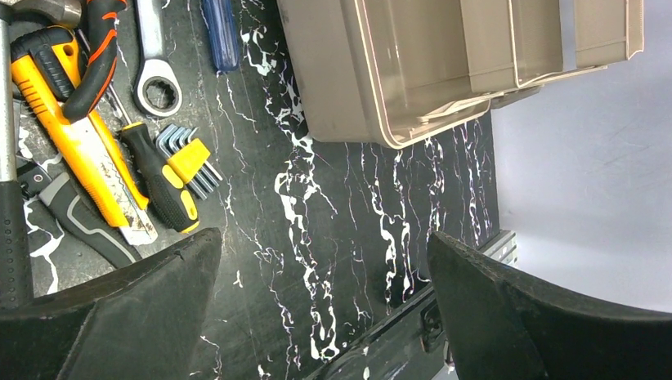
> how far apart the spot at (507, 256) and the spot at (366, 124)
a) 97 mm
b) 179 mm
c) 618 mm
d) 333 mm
c
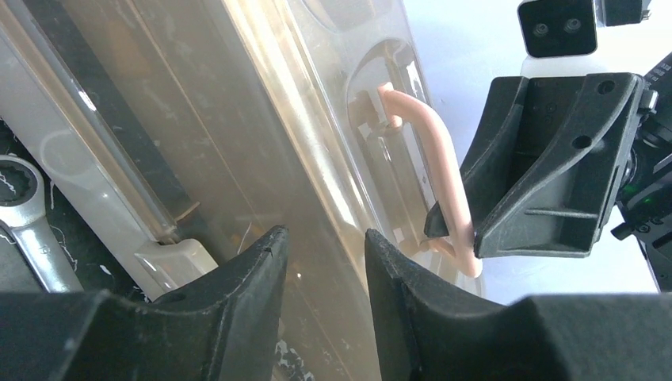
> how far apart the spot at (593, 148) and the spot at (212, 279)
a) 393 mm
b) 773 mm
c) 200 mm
c
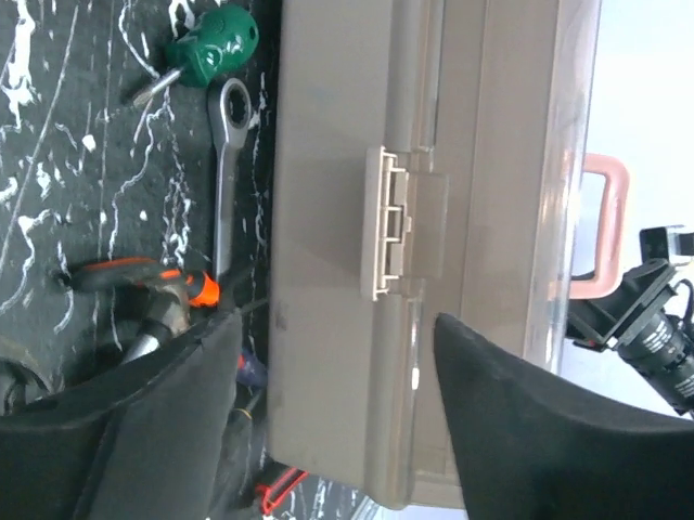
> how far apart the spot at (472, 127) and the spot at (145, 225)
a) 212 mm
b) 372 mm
a
